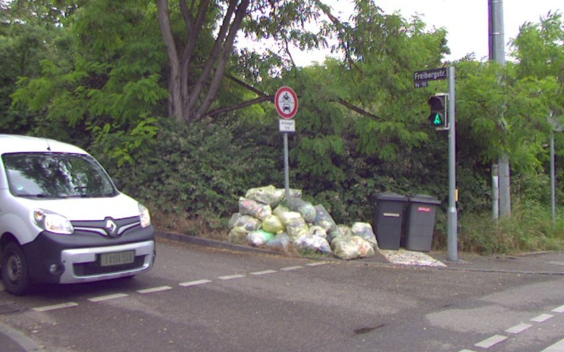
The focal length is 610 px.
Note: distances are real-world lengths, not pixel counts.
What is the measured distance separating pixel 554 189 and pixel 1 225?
51.5 feet

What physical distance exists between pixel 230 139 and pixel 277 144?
1462mm

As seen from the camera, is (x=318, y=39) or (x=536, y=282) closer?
(x=536, y=282)

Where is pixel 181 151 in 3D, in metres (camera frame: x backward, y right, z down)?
(-12.61, -2.12, -0.50)

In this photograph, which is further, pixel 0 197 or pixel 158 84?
pixel 158 84

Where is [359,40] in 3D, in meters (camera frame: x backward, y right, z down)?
(-12.61, 1.55, -2.66)

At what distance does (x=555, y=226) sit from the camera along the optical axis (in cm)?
1520

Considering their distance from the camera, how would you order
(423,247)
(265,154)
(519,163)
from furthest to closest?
1. (519,163)
2. (265,154)
3. (423,247)

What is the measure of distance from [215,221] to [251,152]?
7.81ft

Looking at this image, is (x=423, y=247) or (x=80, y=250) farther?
(x=423, y=247)

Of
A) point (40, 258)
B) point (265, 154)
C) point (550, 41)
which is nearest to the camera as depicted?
point (40, 258)

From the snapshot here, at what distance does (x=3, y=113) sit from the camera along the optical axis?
19.5 m

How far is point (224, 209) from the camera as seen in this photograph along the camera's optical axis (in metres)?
11.6

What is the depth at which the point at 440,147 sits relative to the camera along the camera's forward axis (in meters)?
13.3

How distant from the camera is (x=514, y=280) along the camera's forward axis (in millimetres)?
9274

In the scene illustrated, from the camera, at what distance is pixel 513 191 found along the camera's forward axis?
16.8 m

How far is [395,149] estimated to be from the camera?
1442 cm

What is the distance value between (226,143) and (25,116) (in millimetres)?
9308

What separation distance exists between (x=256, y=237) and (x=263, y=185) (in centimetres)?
117

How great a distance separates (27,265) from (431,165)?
9.41 meters

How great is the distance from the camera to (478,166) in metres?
14.9

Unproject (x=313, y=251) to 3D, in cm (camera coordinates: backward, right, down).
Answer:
(-1060, 52, 124)

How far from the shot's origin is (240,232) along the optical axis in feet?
36.2
